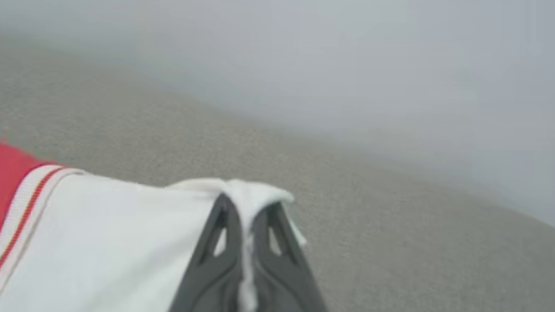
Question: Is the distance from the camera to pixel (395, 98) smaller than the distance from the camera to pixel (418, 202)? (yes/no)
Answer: No

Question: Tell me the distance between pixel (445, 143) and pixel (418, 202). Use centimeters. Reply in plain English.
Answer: Straight-line distance, pixel (445, 143) to pixel (418, 202): 19.0 centimetres.

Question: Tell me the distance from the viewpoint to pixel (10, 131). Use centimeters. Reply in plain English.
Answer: The z-distance from the camera to pixel (10, 131) is 41.8 centimetres.

